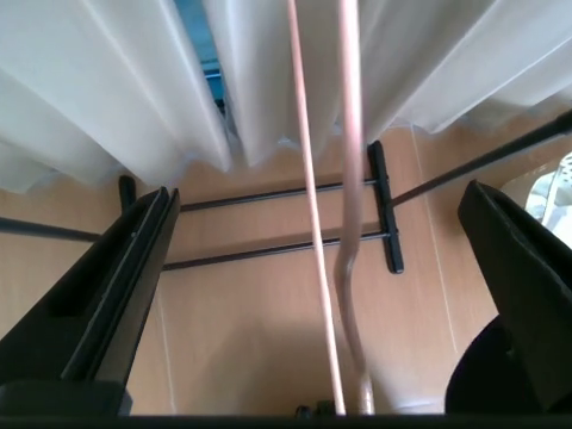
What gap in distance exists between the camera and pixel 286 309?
3.768ft

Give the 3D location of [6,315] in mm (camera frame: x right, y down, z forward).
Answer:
(-797, 288, 1115)

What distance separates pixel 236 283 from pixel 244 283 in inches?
0.96

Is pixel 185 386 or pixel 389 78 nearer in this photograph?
pixel 389 78

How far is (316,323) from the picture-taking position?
44.93 inches

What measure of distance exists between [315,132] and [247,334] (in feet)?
1.975

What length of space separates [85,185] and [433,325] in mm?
1129

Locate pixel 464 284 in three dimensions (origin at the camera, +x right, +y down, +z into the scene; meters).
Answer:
(0.540, 0.211, 1.177)

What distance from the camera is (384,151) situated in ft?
3.997

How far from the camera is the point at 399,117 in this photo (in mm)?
1188

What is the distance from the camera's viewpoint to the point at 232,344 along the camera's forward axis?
1129 mm

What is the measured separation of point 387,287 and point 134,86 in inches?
34.02

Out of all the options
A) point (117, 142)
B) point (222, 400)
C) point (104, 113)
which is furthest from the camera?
point (222, 400)

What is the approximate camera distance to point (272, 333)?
113.8 cm

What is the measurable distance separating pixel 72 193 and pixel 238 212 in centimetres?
50.8

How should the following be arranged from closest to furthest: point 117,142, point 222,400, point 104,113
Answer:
point 104,113 < point 117,142 < point 222,400

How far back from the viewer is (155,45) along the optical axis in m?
0.542

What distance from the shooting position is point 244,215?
1.185m

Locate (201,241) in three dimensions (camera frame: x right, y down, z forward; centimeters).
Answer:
(-25.0, 7.9, 116.9)

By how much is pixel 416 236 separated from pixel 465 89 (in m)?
0.451

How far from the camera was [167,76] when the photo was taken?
63.8cm

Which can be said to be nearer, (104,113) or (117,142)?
(104,113)
